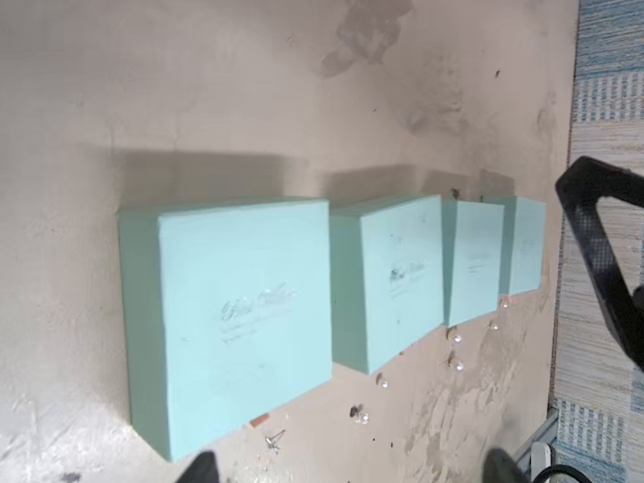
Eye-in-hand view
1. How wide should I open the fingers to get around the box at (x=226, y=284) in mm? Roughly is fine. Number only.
92
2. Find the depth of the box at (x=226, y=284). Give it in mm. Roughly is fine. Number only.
181
